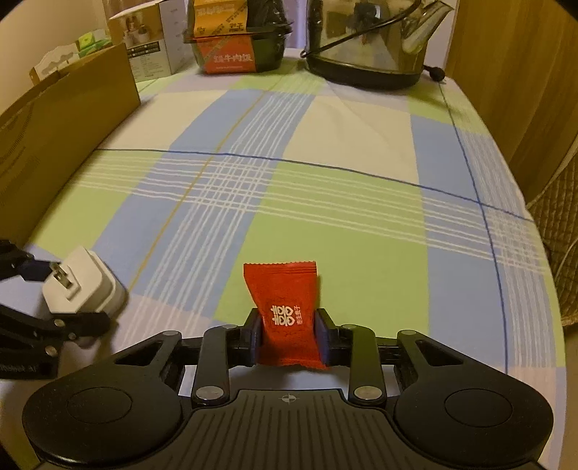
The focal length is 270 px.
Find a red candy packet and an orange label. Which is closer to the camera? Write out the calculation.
Red candy packet: pixel (284, 291), depth ≈ 14.6 cm
Orange label: pixel (225, 54), depth ≈ 37.7 cm
Depths: 14.6 < 37.7
Closer to the camera: red candy packet
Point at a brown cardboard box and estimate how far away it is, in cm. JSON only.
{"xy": [89, 111], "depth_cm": 26.6}
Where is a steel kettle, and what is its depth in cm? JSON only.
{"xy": [360, 43], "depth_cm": 31.0}
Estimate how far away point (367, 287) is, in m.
0.18
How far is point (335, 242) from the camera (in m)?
0.21
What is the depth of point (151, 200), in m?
0.24
